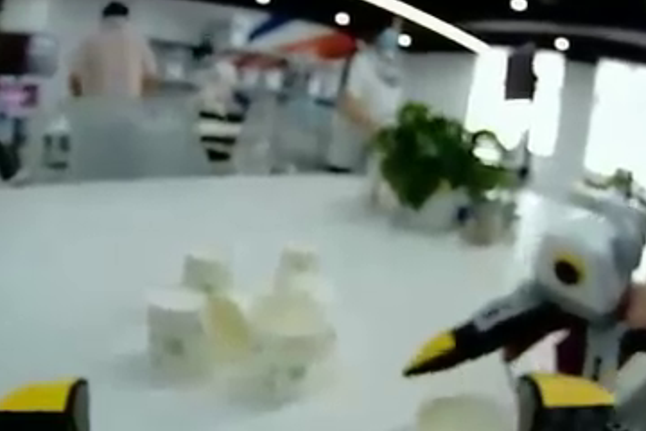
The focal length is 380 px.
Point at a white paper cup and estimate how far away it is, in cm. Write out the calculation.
Position in the image: (205, 266)
Opposite edges: (183, 272), (230, 272)
Apparent span = 230 - 183 = 47 px
True span: about 5.5 cm
Depth = focal length * true span / apparent span = 380 * 5.5 / 47 = 44.5 cm
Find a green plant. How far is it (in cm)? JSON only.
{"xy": [427, 149], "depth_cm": 81.0}
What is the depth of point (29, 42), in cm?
215.5
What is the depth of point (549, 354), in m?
0.409
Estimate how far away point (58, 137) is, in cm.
250.7
